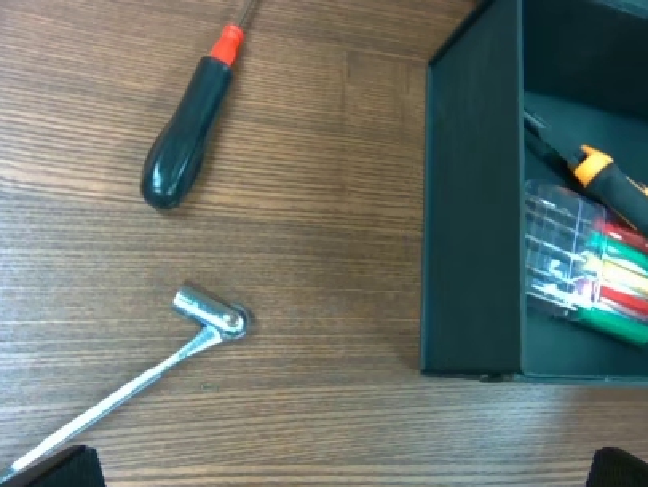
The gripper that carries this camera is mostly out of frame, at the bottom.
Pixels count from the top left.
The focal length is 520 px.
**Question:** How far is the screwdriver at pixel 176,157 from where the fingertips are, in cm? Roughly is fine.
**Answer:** It's 18 centimeters.

